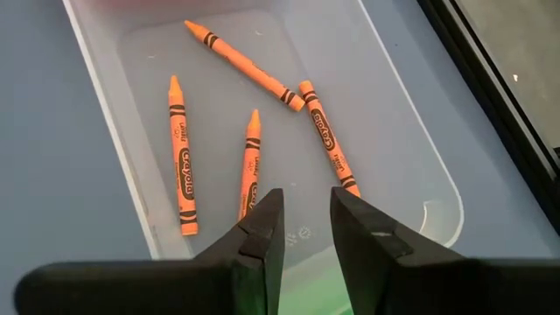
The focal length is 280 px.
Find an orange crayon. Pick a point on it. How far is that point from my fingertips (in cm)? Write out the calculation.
Where the fingertips would meet: pixel (308, 206), depth ≈ 10.9 cm
Orange crayon: pixel (178, 117), depth ≈ 16.1 cm
Forward = object depth - fingertip depth = 16.1 - 10.9 = 5.2 cm
Right of the fingertips ≈ -7.0 cm
Down from the fingertips ≈ -4.1 cm
Total distance = sqrt(forward^2 + right^2 + down^2) = sqrt(5.2^2 + (-7.0)^2 + (-4.1)^2) = 9.6 cm
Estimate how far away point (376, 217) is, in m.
0.078
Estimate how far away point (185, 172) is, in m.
0.156
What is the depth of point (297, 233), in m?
0.170
